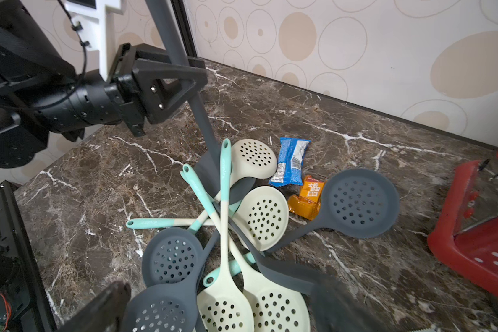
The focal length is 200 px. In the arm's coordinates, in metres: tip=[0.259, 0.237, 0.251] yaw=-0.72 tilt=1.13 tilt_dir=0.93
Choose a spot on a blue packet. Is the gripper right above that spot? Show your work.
Blue packet: at (292, 150)
Where the gripper would land: (250, 322)
Error right in the picture ≈ 0.108 m
Error up in the picture ≈ 0.270 m
Picture right, in the arm's axes = (cos(yaw), sin(yaw)) = (cos(-0.72), sin(-0.72)) = (0.752, -0.659)
Picture up, in the arm's axes = (-sin(yaw), cos(yaw)) = (0.659, 0.752)
Move = error right × picture right + error up × picture up = 0.108 × (0.752, -0.659) + 0.270 × (0.659, 0.752) = (0.259, 0.132) m
New position = tip + move = (0.259, 0.237) + (0.259, 0.132) = (0.518, 0.369) m
Distance to move = √(0.259² + 0.132²) = 0.291 m
Lined up (within 0.02 m)? 0.291 ≥ 0.02, so no
